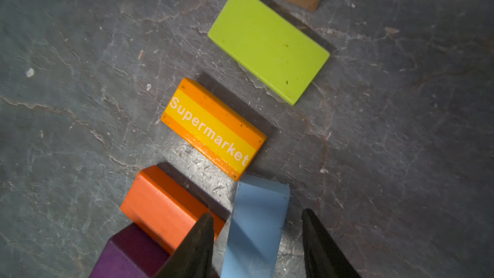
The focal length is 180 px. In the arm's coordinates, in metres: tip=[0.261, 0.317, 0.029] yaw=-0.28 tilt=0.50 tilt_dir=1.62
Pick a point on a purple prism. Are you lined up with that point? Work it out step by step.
Purple prism: pixel (126, 263)
Where the gripper would land: (257, 226)
Offset right in the picture ≈ -0.070 m
Offset up in the picture ≈ -0.020 m
Picture right, in the arm's axes = (cos(yaw), sin(yaw)) = (cos(-0.28), sin(-0.28)) = (0.961, -0.276)
Picture up, in the arm's axes = (-sin(yaw), cos(yaw)) = (0.276, 0.961)
Move = offset right * picture right + offset up * picture up = -0.070 * (0.961, -0.276) + (-0.020) * (0.276, 0.961) = (-0.073, 0.000) m
Goal = tip + move = (0.261, 0.317) + (-0.073, 0.000) = (0.188, 0.317) m
Distance to move = sqrt((-0.073)^2 + 0.000^2) = 0.073 m
Lined up (within 0.02 m)? 0.073 >= 0.02, so no
